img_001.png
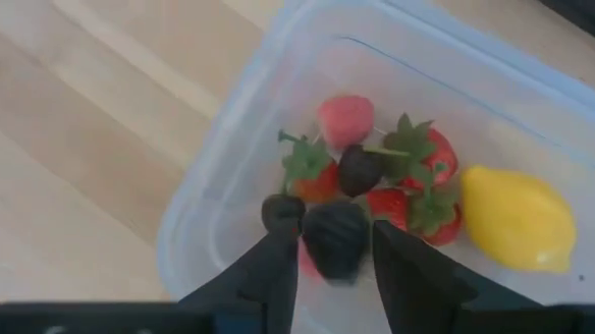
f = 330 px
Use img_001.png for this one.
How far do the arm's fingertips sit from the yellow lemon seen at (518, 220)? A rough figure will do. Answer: 9 cm.
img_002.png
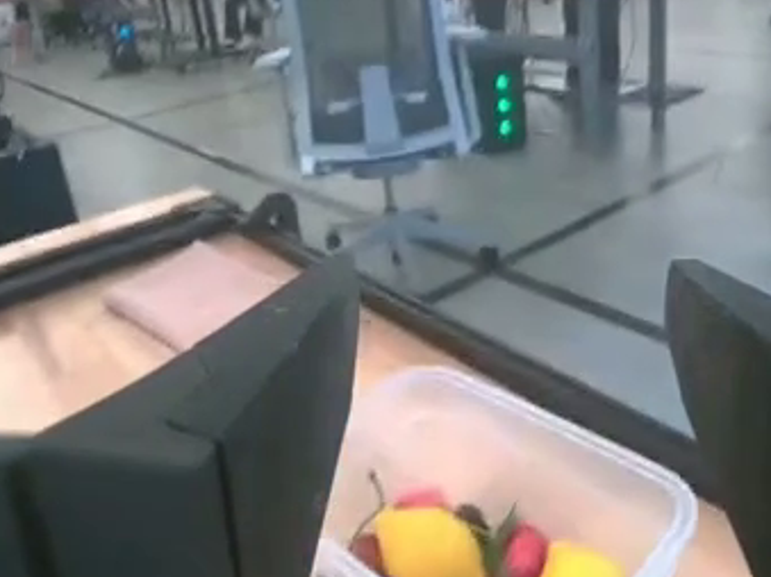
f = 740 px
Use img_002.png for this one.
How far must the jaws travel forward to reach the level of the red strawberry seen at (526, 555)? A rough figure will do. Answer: 17 cm.
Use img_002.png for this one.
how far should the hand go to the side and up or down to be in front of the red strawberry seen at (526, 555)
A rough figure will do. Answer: Right: 3 cm; down: 23 cm.
